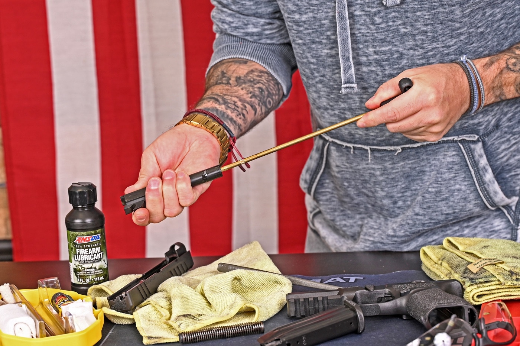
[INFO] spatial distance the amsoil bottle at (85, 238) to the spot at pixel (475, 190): 53 cm
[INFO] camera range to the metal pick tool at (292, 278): 96 cm
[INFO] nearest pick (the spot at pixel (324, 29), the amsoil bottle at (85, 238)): the amsoil bottle at (85, 238)
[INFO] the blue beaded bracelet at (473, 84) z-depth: 98 cm
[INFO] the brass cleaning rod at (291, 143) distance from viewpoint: 97 cm
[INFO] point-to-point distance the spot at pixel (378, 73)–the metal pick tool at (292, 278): 32 cm
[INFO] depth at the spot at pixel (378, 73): 110 cm
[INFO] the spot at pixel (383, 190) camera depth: 116 cm
